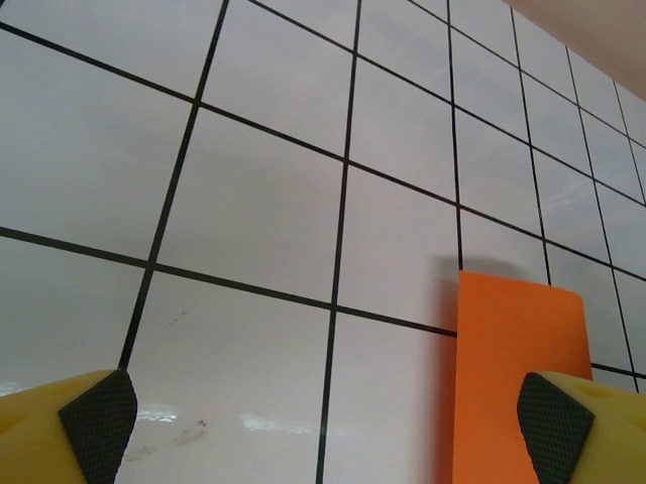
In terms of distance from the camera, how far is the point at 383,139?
28.9cm

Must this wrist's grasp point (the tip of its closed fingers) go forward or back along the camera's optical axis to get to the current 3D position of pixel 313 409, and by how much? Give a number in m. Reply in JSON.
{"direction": "forward", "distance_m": 0.110}

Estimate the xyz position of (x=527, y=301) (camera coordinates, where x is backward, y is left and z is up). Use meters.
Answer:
(-0.266, -0.138, -0.039)

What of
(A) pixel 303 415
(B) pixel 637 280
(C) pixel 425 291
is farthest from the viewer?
(B) pixel 637 280

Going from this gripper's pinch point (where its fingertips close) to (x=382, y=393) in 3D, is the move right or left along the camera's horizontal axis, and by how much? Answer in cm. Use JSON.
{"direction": "right", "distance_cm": 3.3}

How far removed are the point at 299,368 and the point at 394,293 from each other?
79 mm

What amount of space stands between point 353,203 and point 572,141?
313 mm

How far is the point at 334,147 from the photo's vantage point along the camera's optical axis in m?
0.266

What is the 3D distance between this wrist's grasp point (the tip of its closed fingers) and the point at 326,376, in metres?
0.124

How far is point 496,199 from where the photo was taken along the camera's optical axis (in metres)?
0.330

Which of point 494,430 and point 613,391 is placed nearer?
point 613,391

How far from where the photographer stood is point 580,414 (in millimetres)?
72

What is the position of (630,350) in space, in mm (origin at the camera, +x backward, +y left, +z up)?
(-352, -276, -95)

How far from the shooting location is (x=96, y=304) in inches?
6.82

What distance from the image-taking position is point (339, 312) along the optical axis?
228 mm

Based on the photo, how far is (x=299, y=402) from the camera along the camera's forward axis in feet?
0.660

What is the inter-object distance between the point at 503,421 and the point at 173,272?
207 mm

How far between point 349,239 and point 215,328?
0.321ft

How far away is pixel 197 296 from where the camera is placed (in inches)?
7.66

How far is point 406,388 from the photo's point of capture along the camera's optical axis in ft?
0.763

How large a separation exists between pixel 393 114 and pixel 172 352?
0.228 m

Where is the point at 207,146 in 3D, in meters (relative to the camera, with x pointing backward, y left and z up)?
(-0.222, 0.063, 0.055)

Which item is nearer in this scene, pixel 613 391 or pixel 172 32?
pixel 613 391

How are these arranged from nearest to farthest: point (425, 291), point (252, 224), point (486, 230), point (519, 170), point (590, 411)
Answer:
point (590, 411)
point (252, 224)
point (425, 291)
point (486, 230)
point (519, 170)

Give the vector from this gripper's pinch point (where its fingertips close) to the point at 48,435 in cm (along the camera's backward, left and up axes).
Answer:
(2.6, 4.8, 0.2)

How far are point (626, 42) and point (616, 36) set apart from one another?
0.019m
